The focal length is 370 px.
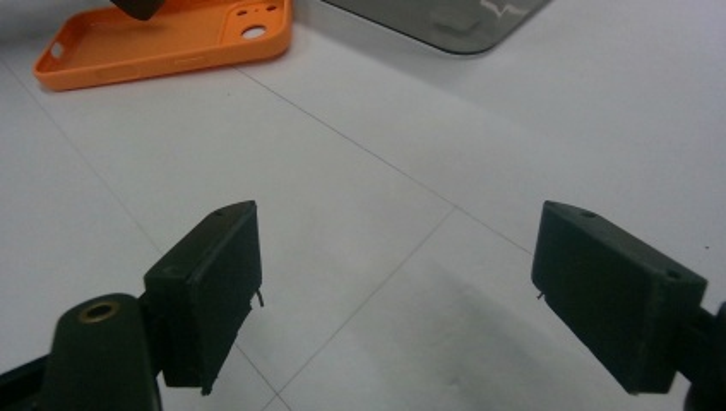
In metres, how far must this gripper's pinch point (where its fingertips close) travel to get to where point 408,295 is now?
0.031

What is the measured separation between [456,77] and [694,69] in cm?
11.7

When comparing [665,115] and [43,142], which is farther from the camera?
[43,142]

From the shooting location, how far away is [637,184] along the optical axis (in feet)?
0.487

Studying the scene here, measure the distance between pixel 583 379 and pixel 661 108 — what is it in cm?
13.5

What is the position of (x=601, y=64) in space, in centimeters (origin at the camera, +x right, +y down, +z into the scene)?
(12.4, -7.3, 19.1)

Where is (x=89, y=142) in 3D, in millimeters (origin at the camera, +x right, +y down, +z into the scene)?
(-141, -32, 191)

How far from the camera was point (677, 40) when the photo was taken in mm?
198

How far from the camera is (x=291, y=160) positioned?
17.1 centimetres

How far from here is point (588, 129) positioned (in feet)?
0.547

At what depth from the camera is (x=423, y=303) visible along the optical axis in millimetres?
127

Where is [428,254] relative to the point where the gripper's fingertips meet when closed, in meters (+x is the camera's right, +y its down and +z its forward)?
(0.016, 0.012, 0.026)

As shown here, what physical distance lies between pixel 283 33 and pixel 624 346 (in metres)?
0.211

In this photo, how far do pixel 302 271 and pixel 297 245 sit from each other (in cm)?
1.1

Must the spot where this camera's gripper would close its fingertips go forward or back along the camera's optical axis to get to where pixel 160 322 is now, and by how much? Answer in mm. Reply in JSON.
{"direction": "back", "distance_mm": 50}

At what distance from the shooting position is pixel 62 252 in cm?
15.3

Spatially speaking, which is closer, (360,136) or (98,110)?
(360,136)

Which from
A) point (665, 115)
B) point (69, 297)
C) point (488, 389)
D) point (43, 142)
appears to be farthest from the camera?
point (43, 142)

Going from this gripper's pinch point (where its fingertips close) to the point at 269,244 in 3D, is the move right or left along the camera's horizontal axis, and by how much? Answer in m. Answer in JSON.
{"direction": "left", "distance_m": 0.045}

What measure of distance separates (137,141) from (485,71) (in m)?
0.183

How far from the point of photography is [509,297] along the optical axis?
0.126m

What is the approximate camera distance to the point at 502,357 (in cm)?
11.6

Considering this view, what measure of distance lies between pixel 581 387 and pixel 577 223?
0.199 feet

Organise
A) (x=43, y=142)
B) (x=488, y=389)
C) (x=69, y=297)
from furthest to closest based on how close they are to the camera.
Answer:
(x=43, y=142) → (x=69, y=297) → (x=488, y=389)

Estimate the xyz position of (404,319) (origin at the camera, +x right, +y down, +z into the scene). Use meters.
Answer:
(0.014, 0.038, 0.125)

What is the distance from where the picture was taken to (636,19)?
0.211 metres
